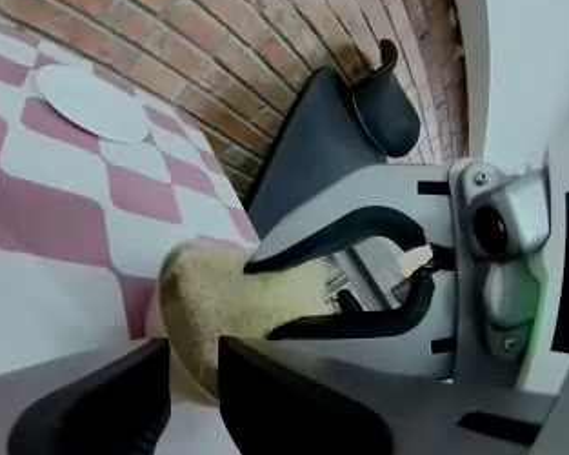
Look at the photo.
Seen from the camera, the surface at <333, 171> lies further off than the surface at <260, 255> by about 0.525 m.
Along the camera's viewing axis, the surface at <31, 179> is 0.142 m out.
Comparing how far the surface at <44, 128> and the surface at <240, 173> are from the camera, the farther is the surface at <240, 173>.
